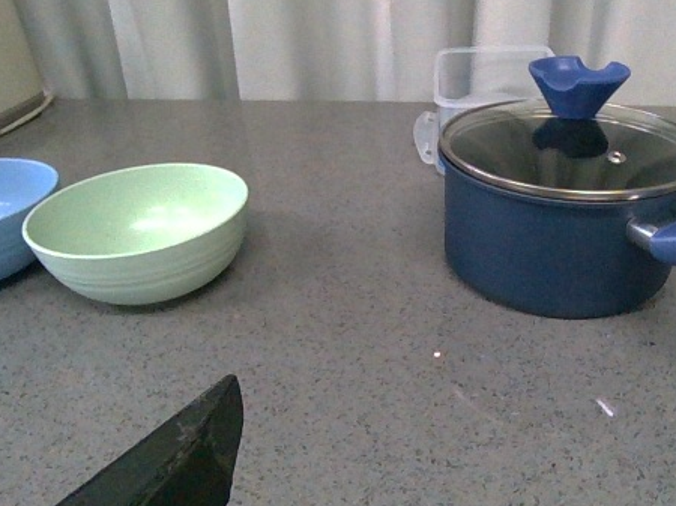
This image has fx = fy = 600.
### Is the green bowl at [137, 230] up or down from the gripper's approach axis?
Down

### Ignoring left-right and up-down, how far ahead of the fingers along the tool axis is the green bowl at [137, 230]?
Around 32 cm

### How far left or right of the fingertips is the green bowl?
Left: 23 cm

